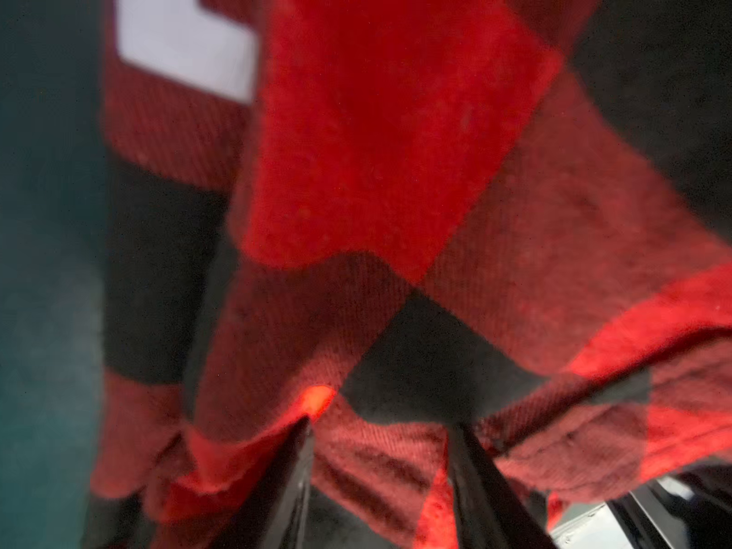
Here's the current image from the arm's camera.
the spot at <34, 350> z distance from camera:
64 mm
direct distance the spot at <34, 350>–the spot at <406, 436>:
88 mm
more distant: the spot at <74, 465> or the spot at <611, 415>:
The spot at <611, 415>
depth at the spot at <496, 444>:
102 mm
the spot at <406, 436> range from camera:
91 mm
